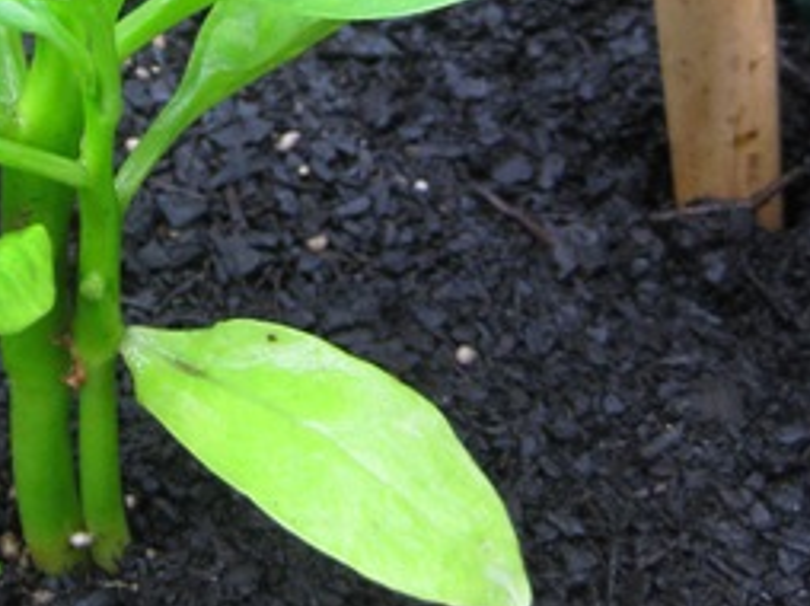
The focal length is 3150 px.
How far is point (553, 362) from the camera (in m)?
0.622
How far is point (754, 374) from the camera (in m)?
0.622
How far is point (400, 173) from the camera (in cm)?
66.1
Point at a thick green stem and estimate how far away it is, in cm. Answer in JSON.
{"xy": [46, 336], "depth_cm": 54.7}
